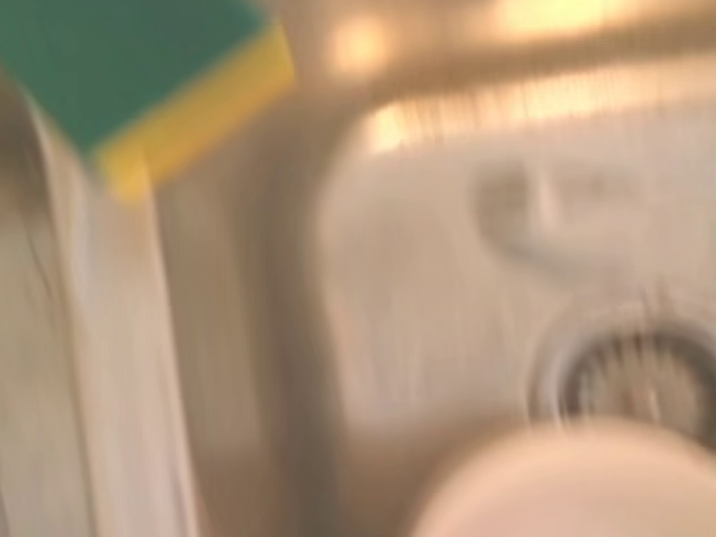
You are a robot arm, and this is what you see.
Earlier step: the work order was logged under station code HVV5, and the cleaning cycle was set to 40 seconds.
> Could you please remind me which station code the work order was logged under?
The work order was logged under station code HVV5.
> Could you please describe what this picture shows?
A blurry view looking down into a metal sink with a drain, a green and yellow sponge-like block at the upper left, and a pale rounded object at the bottom edge.
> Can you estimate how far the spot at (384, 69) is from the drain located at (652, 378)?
~22.0cm
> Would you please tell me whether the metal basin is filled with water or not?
The basin does not appear to be filled with water.
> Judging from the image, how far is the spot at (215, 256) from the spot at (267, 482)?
~12.3cm
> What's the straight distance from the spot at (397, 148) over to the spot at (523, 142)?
~6.8cm
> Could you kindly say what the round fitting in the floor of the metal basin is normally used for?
It is normally used to let water drain away.
